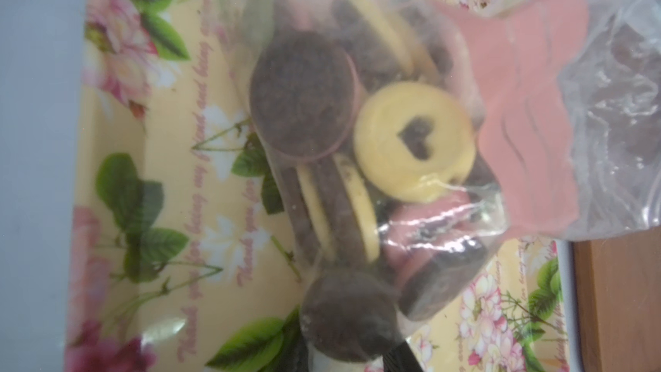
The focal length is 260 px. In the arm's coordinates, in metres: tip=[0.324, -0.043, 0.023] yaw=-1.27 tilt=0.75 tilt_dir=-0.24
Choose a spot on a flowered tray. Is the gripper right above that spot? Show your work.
Flowered tray: pixel (186, 277)
Going straight down, the gripper lands at: (339, 333)
Offset right in the picture ≈ -0.054 m
Offset up in the picture ≈ 0.023 m
Picture right, in the arm's axes = (cos(yaw), sin(yaw)) = (cos(-1.27), sin(-1.27)) = (0.296, -0.955)
Picture up, in the arm's axes = (-sin(yaw), cos(yaw)) = (0.955, 0.296)
Move = offset right × picture right + offset up × picture up = -0.054 × (0.296, -0.955) + 0.023 × (0.955, 0.296) = (0.006, 0.058) m
New position = tip + move = (0.324, -0.043) + (0.006, 0.058) = (0.330, 0.015) m
Length of the move = √(0.006² + 0.058²) = 0.058 m
Lined up (within 0.02 m)? 0.058 ≥ 0.02, so no
